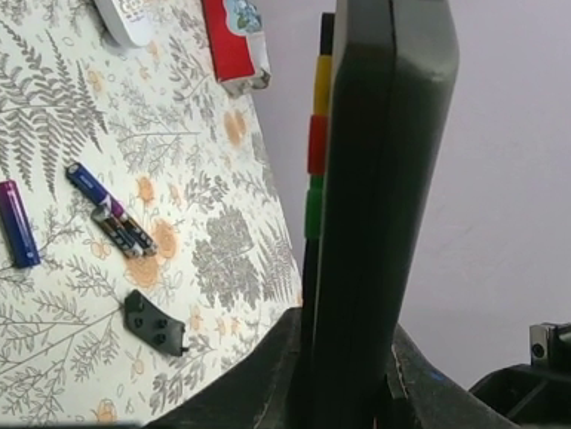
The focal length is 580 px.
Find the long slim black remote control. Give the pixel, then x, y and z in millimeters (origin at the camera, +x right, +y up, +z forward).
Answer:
[367, 159], at (9, 6, 65)

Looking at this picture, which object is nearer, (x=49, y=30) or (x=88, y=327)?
(x=88, y=327)

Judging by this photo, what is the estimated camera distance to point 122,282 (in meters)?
0.377

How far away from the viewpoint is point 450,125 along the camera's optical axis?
2.453 feet

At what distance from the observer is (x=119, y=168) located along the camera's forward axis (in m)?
0.413

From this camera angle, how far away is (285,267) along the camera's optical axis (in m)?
0.715

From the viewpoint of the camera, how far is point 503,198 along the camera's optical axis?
0.733 meters

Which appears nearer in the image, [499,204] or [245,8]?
[245,8]

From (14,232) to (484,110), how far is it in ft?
1.977

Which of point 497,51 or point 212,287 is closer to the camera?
point 212,287

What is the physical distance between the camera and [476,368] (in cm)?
75.0

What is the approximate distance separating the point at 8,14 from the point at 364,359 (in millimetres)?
335

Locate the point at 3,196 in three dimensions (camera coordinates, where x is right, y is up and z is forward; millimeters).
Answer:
(-134, 8, 294)

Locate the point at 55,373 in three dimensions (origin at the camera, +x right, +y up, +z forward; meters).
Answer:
(-0.114, -0.080, 0.299)

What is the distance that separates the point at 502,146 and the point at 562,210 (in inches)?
4.45

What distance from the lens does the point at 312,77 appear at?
792 mm

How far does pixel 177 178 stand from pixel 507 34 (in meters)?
0.477

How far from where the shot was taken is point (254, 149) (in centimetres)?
72.0
